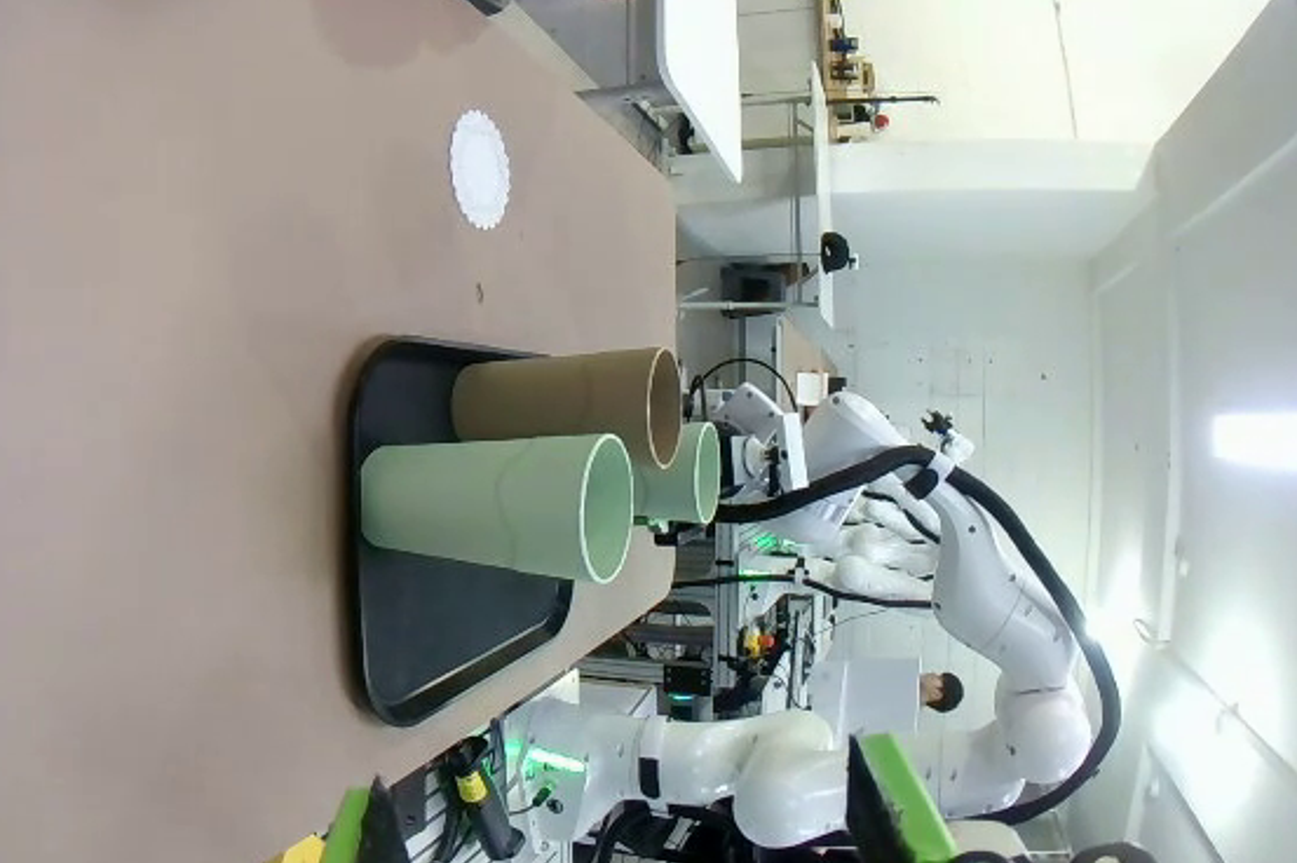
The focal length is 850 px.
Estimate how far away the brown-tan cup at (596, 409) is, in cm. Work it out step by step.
Physical span ≈ 16.4 cm
Endpoints: (451, 409), (678, 409)
Apparent span = 678 − 451 = 227 px
Depth = focal length × physical span ÷ apparent span = 850 × 16.4 ÷ 227 = 61.4 cm
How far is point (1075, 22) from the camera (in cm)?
346.3
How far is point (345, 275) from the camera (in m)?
0.477
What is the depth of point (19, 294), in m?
0.270
